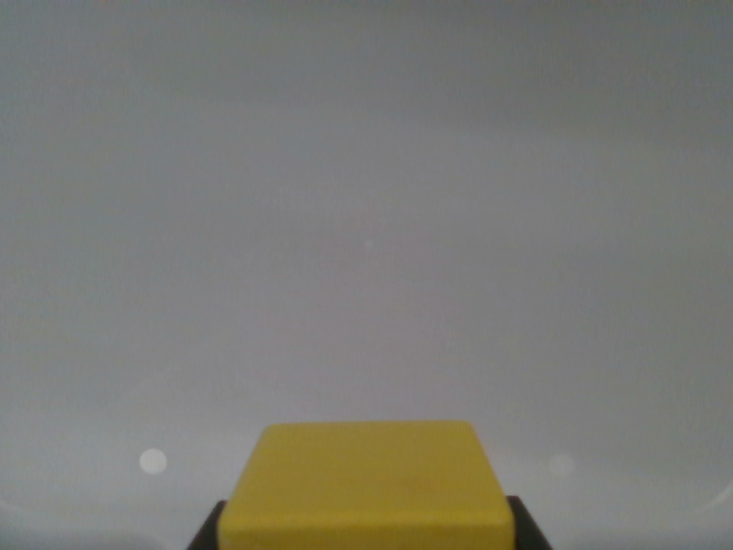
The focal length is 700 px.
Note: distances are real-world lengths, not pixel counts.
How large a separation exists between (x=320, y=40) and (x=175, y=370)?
20.9 cm

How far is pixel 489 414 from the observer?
1.386ft

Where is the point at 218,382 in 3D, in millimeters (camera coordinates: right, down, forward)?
(-91, 59, 418)

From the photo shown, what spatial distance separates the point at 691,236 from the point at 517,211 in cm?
10.2

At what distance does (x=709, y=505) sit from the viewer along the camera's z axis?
1.413 ft

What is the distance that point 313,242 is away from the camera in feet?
1.345

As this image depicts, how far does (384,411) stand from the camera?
42.1cm

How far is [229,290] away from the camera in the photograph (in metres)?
0.412

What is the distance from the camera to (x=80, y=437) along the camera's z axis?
0.420 metres

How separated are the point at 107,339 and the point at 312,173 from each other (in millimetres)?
155

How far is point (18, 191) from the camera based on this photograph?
15.90 inches

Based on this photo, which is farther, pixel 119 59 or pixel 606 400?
pixel 606 400

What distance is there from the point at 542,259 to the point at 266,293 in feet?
0.538

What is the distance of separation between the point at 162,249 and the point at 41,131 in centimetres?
9.3

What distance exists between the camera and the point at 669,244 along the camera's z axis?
1.352 ft

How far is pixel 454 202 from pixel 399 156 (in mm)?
42

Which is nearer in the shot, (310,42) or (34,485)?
(310,42)

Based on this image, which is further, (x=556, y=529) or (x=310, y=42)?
(x=556, y=529)

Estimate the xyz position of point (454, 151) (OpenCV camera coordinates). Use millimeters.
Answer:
(48, -76, 405)

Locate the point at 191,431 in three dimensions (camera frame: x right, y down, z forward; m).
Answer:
(-0.108, 0.089, 0.421)

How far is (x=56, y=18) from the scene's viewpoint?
393 mm
